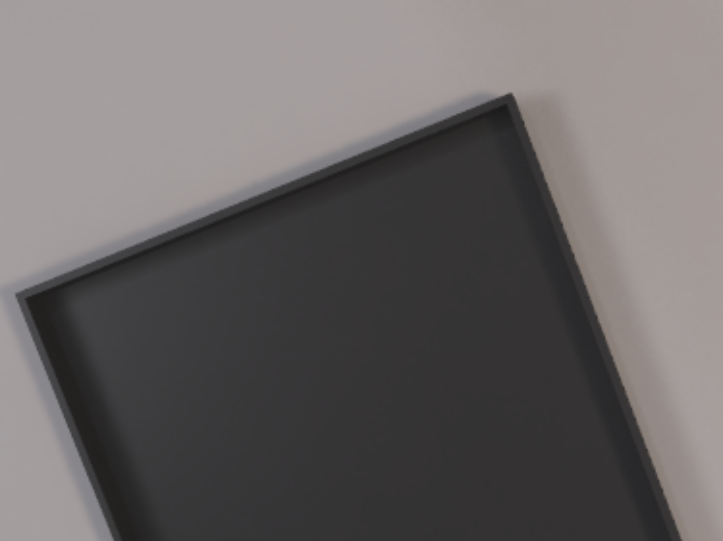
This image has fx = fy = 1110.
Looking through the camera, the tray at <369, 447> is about 305mm away.
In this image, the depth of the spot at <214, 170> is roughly 316mm.
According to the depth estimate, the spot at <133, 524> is 320mm from the camera.
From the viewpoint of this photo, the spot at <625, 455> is 291mm away.
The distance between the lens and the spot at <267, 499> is 312mm.
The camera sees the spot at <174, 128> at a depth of 318mm.
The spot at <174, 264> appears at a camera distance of 316mm.
